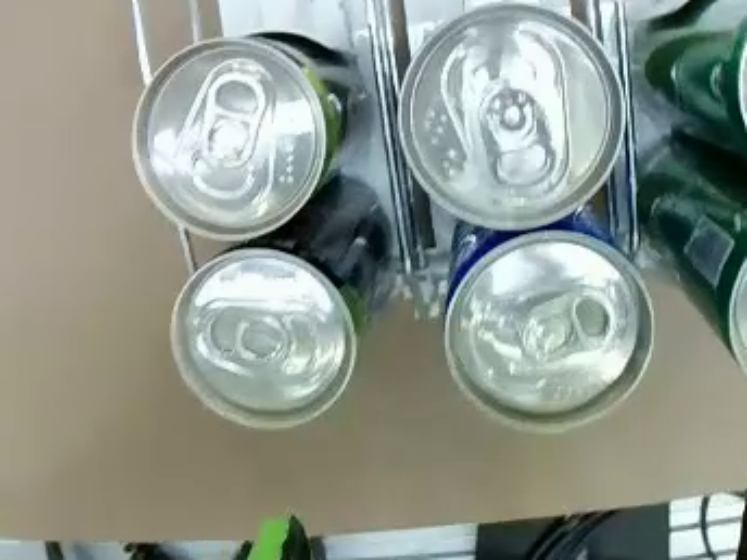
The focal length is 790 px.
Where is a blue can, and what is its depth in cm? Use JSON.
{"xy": [550, 317], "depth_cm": 18.7}
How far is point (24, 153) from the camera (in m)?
0.312
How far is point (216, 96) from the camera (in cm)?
18.7
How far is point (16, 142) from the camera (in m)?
0.311
